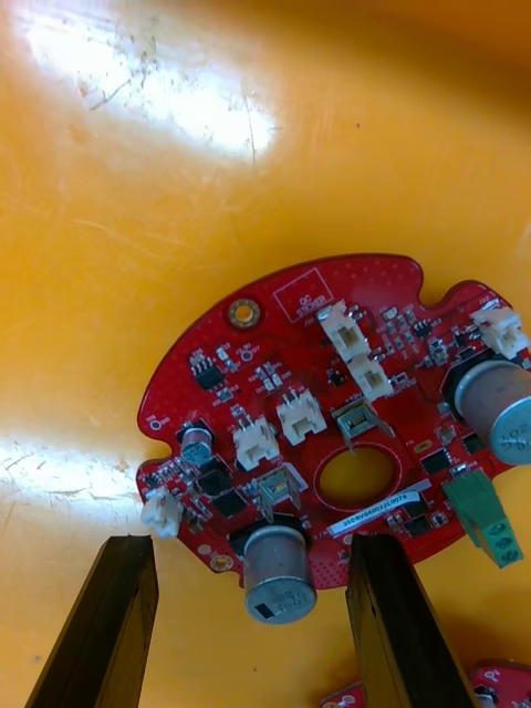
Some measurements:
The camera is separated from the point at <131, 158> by 9.0 cm.
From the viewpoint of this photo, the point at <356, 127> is 8.8 cm away.
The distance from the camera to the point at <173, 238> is 9.5 cm.
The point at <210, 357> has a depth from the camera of 8.8 cm.
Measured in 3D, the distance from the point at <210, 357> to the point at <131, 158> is 4.5 cm.
